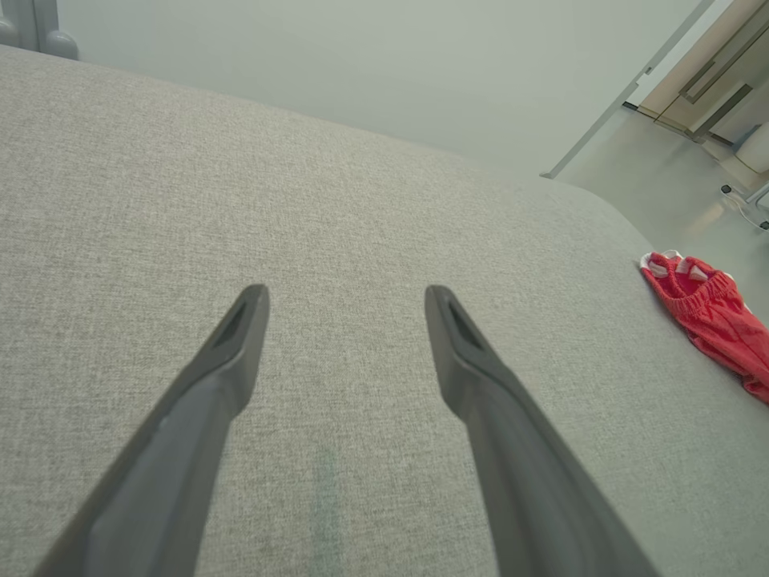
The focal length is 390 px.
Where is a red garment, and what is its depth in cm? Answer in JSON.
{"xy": [726, 328], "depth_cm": 33.7}
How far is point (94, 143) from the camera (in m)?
0.23
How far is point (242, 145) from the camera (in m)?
0.28
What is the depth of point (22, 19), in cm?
47.0
